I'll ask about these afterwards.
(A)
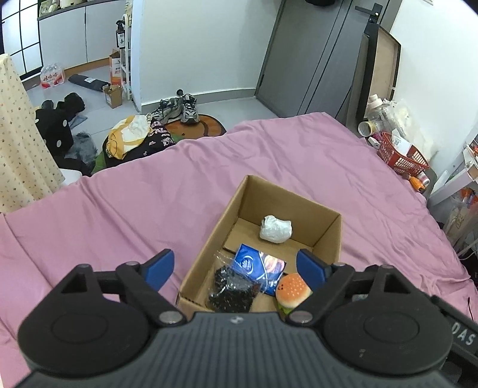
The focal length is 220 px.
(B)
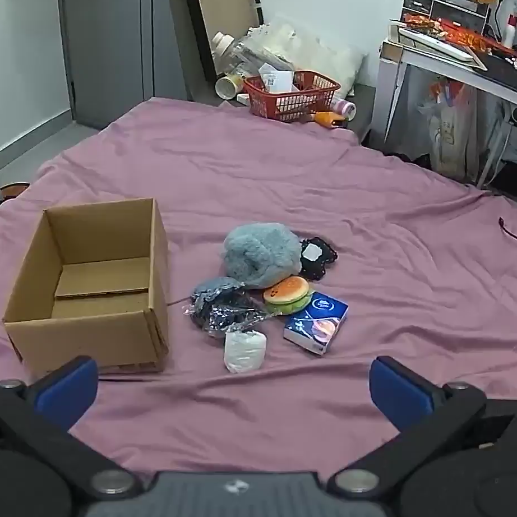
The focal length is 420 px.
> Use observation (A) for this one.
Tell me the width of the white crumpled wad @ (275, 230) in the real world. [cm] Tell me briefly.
Maybe 4.8 cm.
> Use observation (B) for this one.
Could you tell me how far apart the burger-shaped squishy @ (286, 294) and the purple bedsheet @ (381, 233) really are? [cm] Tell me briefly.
Somewhere around 20.7 cm.
